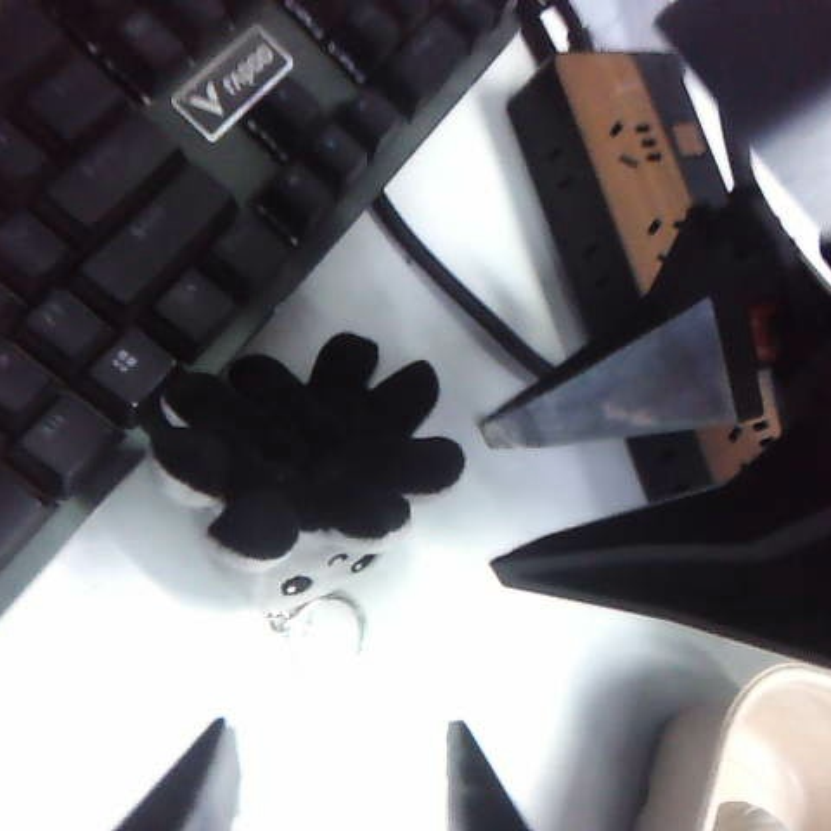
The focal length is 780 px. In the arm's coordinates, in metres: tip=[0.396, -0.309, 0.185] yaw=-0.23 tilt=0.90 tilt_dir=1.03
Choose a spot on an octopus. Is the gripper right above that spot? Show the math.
Octopus: pixel (300, 454)
Spot straight below the gripper: (191, 705)
Offset right in the image ≈ 0.014 m
Offset up in the image ≈ 0.064 m
Image right, in the arm's axes = (cos(yaw), sin(yaw)) = (cos(-0.23), sin(-0.23)) = (0.974, -0.228)
Image up, in the arm's axes = (-sin(yaw), cos(yaw)) = (0.228, 0.974)
Move = offset right × image right + offset up × image up = 0.014 × (0.974, -0.228) + 0.064 × (0.228, 0.974) = (0.028, 0.059) m
Goal = tip + move = (0.396, -0.309) + (0.028, 0.059) = (0.424, -0.250) m
Distance to move = √(0.028² + 0.059²) = 0.065 m
Lined up (within 0.02 m)? 0.065 ≥ 0.02, so no
